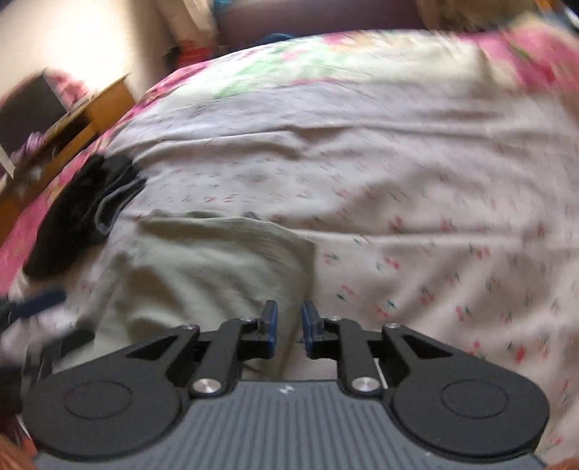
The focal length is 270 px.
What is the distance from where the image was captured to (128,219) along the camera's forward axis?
334 millimetres

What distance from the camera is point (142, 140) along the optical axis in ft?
1.652

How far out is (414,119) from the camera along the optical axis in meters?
0.335

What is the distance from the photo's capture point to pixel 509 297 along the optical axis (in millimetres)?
152

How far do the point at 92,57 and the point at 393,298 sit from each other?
7.866 feet

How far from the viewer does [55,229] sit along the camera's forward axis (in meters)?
0.287

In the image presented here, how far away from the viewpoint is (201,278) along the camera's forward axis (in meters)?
0.198

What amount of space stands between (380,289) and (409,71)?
1.667ft

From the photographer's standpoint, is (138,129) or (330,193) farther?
(138,129)

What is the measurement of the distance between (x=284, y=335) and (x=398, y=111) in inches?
14.48

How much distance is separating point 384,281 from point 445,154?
0.638 ft

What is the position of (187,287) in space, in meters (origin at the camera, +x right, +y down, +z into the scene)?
(-0.075, 0.035, 0.196)

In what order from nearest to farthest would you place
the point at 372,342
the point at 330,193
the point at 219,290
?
the point at 372,342 < the point at 219,290 < the point at 330,193

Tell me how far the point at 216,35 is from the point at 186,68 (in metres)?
1.048

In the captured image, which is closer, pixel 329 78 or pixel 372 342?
pixel 372 342

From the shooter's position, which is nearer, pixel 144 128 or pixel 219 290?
pixel 219 290

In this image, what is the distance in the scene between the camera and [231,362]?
64mm

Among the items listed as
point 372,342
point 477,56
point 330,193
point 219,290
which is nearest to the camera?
point 372,342

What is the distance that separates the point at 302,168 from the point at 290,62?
0.538 meters

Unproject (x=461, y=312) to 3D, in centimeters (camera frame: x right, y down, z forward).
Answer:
(12.7, 5.1, 16.0)

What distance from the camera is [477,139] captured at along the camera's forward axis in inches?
10.98

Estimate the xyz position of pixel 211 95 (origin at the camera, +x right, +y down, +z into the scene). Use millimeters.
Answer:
(-193, -379, 603)

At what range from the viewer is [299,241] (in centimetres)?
21.1
